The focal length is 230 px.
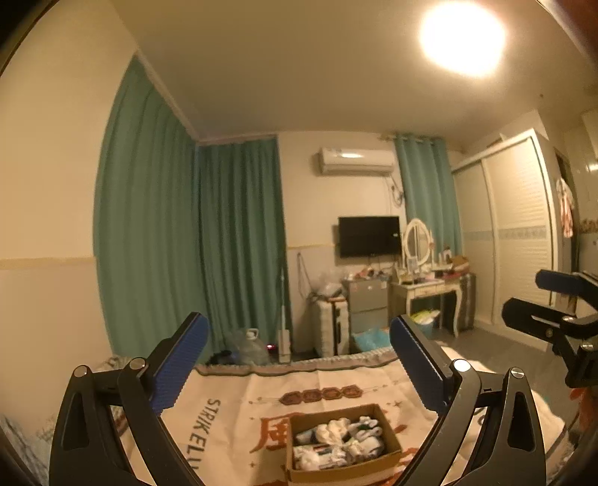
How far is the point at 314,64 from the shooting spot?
130.0 cm

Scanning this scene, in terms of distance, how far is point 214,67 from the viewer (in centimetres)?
120.8

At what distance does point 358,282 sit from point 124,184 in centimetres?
195.4

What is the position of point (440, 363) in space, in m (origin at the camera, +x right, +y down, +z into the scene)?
(0.055, 0.042, 0.067)

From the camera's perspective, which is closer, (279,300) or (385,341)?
(385,341)

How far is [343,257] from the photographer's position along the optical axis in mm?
2334

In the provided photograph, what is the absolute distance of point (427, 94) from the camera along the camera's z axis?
1.510 m

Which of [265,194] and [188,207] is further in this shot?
[265,194]

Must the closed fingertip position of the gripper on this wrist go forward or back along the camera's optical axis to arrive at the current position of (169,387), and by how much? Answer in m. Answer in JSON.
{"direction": "back", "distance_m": 0.061}

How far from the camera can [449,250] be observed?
7.670ft

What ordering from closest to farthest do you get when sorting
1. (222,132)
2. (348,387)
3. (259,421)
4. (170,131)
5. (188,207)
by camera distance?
1. (259,421)
2. (348,387)
3. (170,131)
4. (188,207)
5. (222,132)

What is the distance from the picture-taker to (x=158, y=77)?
1114 millimetres

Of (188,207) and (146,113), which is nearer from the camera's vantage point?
(146,113)

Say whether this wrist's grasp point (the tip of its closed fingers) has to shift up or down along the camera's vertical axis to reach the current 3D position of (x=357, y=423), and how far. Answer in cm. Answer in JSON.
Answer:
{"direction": "down", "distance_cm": 34.6}

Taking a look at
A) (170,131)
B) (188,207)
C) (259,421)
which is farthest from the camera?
(188,207)

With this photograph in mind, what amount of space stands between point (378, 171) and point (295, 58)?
5.063ft

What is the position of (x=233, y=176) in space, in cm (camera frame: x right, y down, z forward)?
(-68.6, -82.2, 236.6)

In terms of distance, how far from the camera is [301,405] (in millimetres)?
571

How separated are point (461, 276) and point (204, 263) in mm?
2742

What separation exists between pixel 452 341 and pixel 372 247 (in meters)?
1.361

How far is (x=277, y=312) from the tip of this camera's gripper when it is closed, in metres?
2.283

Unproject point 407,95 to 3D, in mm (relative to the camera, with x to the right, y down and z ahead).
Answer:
(1035, -1447, 1600)

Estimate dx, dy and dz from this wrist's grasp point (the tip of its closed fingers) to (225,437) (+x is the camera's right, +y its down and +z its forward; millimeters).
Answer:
(-183, 443, 300)

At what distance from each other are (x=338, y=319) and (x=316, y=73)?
6.806ft

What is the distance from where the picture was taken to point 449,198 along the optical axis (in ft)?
7.786

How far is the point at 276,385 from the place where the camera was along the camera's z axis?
680 millimetres

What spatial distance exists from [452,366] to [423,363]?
0.013m
